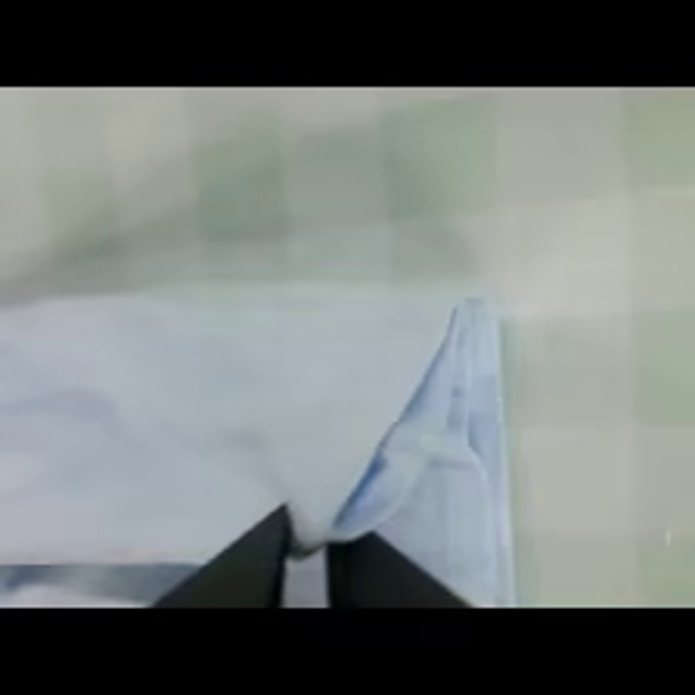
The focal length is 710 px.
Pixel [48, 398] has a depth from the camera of 13.0 in.
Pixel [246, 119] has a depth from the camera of 11.2 in.
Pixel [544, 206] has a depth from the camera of 9.8 in.
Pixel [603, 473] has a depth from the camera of 9.9 in.
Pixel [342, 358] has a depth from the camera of 11.7 in.
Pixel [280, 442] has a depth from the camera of 12.0 in.
